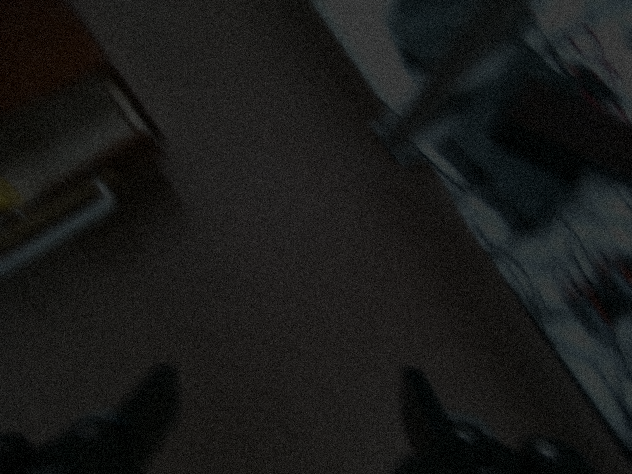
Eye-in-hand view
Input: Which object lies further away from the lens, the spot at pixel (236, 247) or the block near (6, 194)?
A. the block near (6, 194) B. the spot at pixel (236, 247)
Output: B.
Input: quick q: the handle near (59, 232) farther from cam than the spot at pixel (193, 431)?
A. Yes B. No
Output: B.
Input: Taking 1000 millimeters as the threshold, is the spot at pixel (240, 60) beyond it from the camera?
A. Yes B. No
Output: B.
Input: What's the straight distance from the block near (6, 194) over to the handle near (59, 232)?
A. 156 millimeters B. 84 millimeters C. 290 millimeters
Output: B.
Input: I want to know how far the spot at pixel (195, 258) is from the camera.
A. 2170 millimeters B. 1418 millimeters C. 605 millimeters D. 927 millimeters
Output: C.
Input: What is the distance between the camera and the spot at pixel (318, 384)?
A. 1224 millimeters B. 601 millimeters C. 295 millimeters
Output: B.
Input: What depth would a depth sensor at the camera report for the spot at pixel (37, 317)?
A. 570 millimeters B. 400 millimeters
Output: A.
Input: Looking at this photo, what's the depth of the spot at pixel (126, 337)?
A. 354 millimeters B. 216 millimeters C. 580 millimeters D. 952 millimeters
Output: C.
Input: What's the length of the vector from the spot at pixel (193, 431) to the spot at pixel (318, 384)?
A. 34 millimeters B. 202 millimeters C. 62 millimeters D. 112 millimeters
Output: B.
